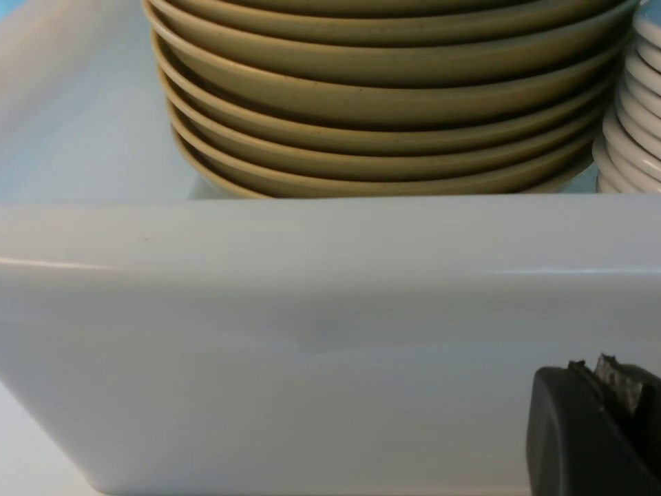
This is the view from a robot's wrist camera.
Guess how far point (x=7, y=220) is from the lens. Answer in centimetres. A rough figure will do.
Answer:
14 centimetres
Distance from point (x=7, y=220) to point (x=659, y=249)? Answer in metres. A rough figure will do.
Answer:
0.14 metres
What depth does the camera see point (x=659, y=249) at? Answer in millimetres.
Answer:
118 millimetres
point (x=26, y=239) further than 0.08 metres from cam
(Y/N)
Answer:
Y
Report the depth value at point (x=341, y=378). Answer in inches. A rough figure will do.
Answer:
7 inches
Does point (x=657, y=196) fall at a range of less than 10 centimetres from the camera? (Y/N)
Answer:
N
